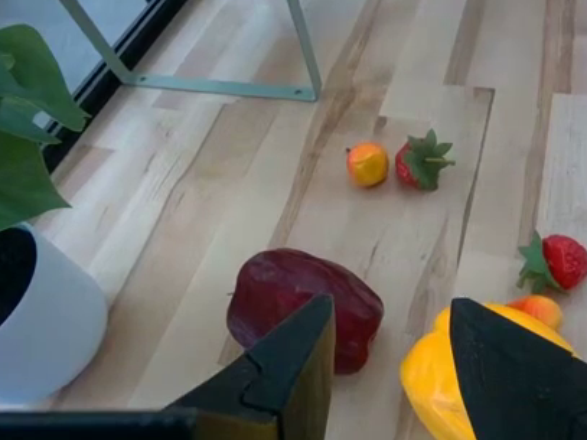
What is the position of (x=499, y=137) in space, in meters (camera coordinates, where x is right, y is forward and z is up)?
(0.154, 0.333, 0.061)

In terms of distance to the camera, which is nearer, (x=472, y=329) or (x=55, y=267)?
(x=472, y=329)

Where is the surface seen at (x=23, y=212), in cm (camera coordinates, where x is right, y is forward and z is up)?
(-10.9, 20.4, 0.3)

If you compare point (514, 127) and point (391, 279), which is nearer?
point (391, 279)

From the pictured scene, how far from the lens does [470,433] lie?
7.05 inches

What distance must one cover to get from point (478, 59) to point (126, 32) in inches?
14.07

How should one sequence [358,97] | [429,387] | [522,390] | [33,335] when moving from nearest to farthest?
1. [522,390]
2. [429,387]
3. [33,335]
4. [358,97]

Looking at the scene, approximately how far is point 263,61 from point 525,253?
311mm

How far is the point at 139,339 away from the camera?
1.045 ft

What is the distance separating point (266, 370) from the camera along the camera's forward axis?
0.069 meters

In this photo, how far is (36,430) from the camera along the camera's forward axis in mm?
37

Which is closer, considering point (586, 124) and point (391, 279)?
point (391, 279)

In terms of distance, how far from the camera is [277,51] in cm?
46.1

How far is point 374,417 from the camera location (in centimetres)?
24.9

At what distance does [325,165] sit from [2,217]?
21.7 centimetres

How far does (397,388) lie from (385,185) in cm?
14.5

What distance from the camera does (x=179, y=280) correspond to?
0.337 meters

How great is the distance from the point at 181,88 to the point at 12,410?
0.973ft

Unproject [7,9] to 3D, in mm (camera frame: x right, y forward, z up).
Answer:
(-1466, 2633, 1091)

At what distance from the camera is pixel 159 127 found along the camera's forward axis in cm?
43.9

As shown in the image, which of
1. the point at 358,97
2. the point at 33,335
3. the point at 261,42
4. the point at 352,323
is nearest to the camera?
the point at 352,323

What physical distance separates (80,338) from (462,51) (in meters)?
0.365

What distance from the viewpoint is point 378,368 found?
26.4cm
